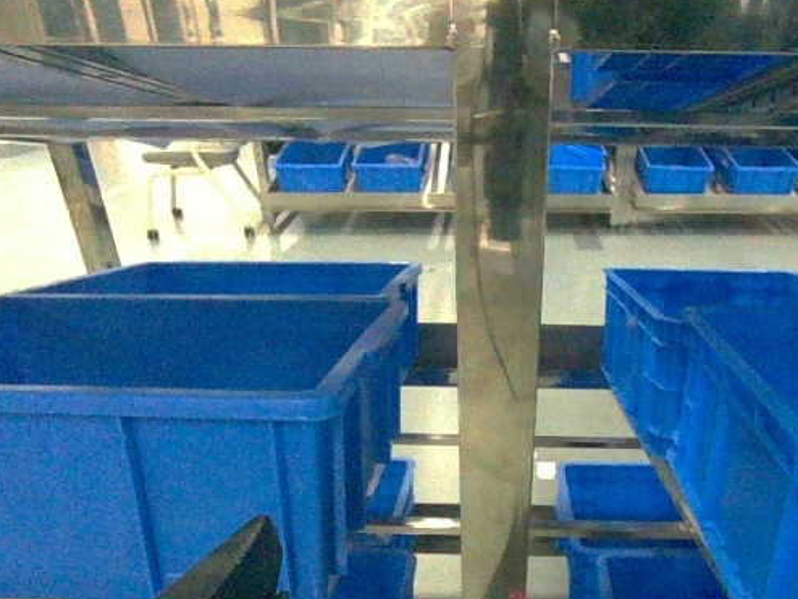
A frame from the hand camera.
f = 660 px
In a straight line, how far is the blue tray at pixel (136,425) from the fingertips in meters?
Roughly 0.402 m.
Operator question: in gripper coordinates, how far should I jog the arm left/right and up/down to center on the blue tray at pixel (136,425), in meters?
0.240 m to the left / 0.162 m down.
